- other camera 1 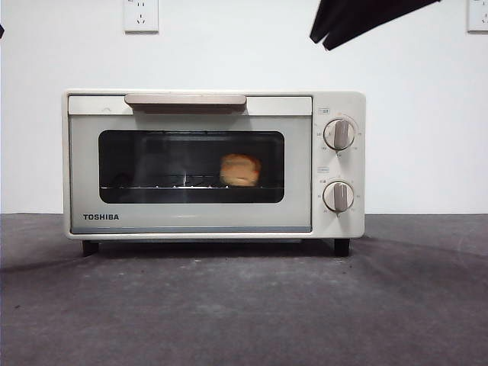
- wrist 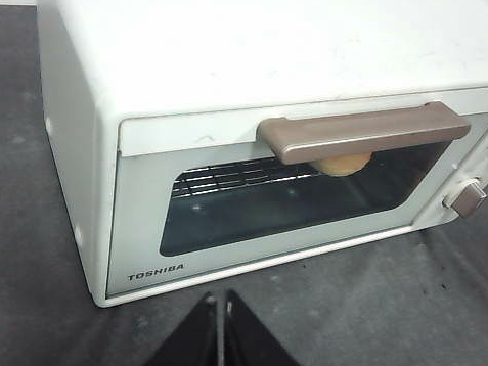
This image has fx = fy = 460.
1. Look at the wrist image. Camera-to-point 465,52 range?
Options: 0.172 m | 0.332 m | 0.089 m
0.332 m
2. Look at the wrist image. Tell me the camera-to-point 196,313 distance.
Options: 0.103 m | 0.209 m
0.103 m
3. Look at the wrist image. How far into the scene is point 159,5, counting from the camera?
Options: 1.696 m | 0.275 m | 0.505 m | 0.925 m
0.275 m
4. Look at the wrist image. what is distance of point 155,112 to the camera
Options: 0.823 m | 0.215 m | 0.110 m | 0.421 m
0.215 m
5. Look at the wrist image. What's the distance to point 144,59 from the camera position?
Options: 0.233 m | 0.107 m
0.233 m
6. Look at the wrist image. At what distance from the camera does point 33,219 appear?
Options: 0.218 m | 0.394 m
0.394 m
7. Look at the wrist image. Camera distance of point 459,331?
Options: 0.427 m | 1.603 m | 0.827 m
0.427 m
